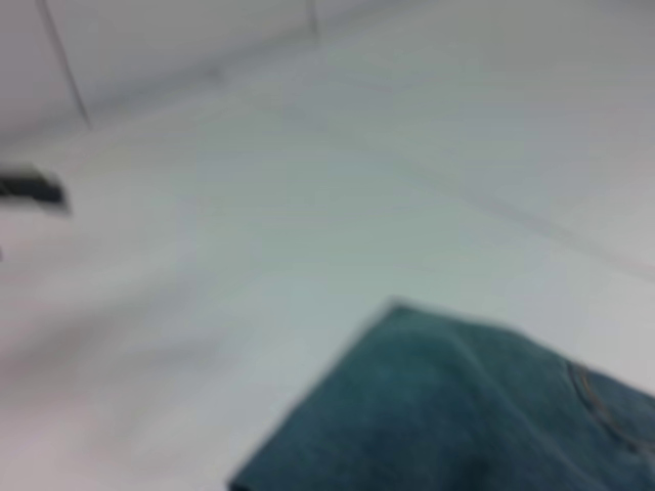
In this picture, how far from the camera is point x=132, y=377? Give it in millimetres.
Around 437 millimetres.
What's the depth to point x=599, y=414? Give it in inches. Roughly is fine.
Around 14 inches.
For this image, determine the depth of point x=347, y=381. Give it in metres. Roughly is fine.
Around 0.39 metres.
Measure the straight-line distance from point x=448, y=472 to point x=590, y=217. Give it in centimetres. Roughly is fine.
Around 30 centimetres.
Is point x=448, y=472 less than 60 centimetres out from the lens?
Yep.
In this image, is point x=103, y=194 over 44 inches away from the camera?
Nope.
